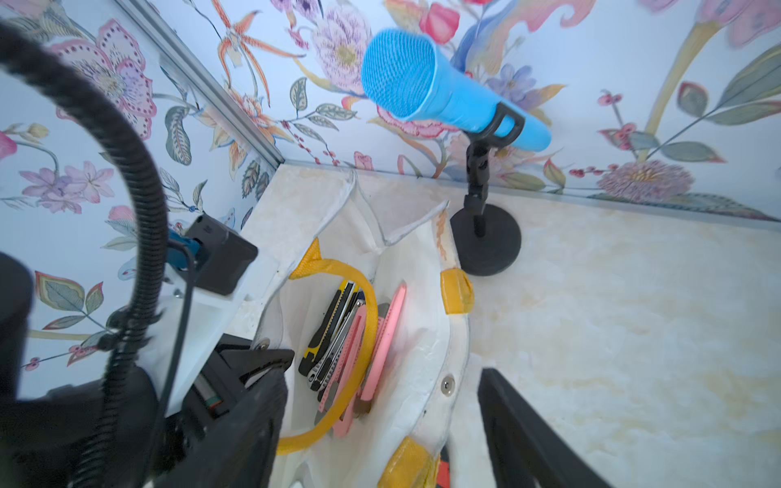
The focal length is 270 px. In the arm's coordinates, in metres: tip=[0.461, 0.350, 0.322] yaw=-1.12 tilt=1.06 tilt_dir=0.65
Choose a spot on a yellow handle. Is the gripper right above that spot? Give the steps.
Yellow handle: pixel (371, 321)
Spot straight below the gripper: (462, 410)
Error right in the picture ≈ -0.091 m
Error up in the picture ≈ 0.089 m
Picture right, in the arm's axes = (cos(yaw), sin(yaw)) = (cos(-1.12), sin(-1.12)) = (0.436, -0.900)
Picture up, in the arm's axes = (-sin(yaw), cos(yaw)) = (0.900, 0.436)
Move = error right × picture right + error up × picture up = -0.091 × (0.436, -0.900) + 0.089 × (0.900, 0.436) = (0.040, 0.121) m
Target = tip + move = (0.461, 0.350) + (0.040, 0.121) = (0.501, 0.471) m
Distance to move = √(0.040² + 0.121²) = 0.127 m
Lined up (within 0.02 m)? 0.127 ≥ 0.02, so no
